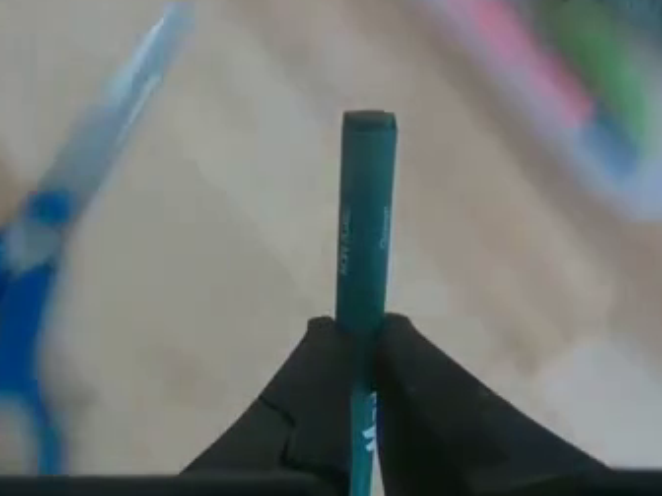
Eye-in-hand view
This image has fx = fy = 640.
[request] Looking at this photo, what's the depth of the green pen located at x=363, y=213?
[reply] 98 mm or so.
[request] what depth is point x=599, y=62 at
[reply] About 220 mm from the camera.
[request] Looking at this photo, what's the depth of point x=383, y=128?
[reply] It's 94 mm away.
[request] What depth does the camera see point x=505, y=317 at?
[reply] 230 mm, roughly.
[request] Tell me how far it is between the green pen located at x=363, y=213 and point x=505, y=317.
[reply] Around 146 mm, point to point.
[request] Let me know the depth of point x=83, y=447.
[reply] Depth: 211 mm.
